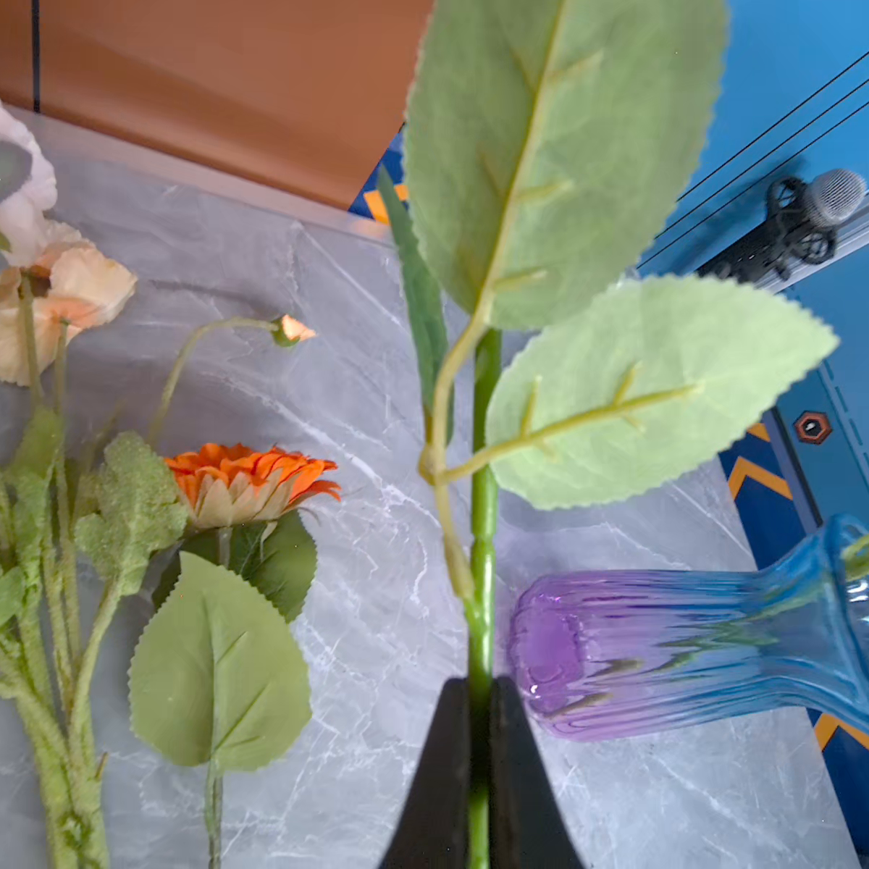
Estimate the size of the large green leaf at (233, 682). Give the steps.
True size ≈ 7.8 cm
Edges: (140, 637), (308, 718)
Apparent size = √((308 - 140)² + (718 - 637)²) = 187 px
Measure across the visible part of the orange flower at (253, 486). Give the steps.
True size ≈ 3.4 cm
Edges: (249, 448), (258, 521)
Apparent size = √((258 - 249)² + (521 - 448)²) = 74 px
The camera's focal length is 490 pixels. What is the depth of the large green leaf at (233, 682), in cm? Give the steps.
Distance = focal length · true size / apparent size = 490 · 7.8 / 187 = 20.4 cm
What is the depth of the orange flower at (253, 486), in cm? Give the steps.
Distance = focal length · true size / apparent size = 490 · 3.4 / 74 = 22.5 cm
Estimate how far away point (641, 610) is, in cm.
29.0
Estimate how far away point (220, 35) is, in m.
0.281
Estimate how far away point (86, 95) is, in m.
0.294
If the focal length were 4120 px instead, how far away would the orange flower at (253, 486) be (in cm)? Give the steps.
Distance = focal length · true size / apparent size = 4120 · 3.4 / 74 = 189.3 cm
